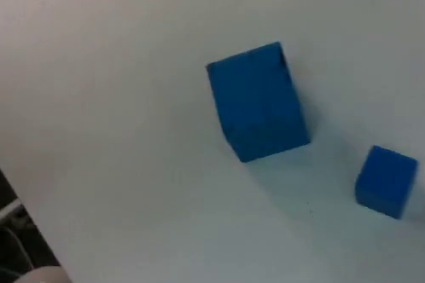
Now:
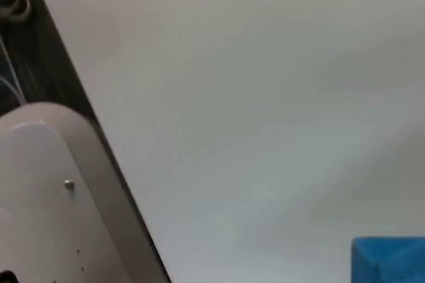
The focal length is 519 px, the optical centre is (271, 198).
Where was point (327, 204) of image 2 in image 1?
[209, 240]
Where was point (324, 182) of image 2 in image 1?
[204, 225]
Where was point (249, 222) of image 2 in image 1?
[156, 271]
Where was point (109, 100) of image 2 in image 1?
[43, 215]
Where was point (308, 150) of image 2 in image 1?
[187, 206]
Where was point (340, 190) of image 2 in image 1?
[217, 227]
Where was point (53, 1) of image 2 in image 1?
out of view
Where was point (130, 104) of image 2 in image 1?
[58, 213]
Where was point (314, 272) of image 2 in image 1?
out of view
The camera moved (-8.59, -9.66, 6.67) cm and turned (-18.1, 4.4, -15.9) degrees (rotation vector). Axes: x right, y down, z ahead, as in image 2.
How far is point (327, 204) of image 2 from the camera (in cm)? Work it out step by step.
In image 1: (209, 240)
Lens distortion: small
With the camera's turn undone = (209, 240) rotated by (18.1, -4.4, 15.9) degrees = (180, 50)
Disparity in y = 50 - 204 = -154 px
Pixels from centre = 50 - 198 = -148 px
Depth = (focal length * move down - pixels from centre * move ahead) / disparity = (519 * (-9.66) - (-148) * 6.67) / (-154) = (-5013.54 - (-987.16)) / (-154) = -4026.38 / (-154) = 26.1 cm
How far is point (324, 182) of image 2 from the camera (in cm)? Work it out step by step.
In image 1: (204, 225)
Lens distortion: small
With the camera's turn undone = (204, 225) rotated by (18.1, -4.4, 15.9) degrees = (178, 32)
Disparity in y = 32 - 182 = -150 px
Pixels from centre = 32 - 198 = -166 px
Depth = (focal length * move down - pixels from centre * move ahead) / disparity = (519 * (-9.66) - (-166) * 6.67) / (-150) = (-5013.54 - (-1107.22)) / (-150) = -3906.32 / (-150) = 26.0 cm
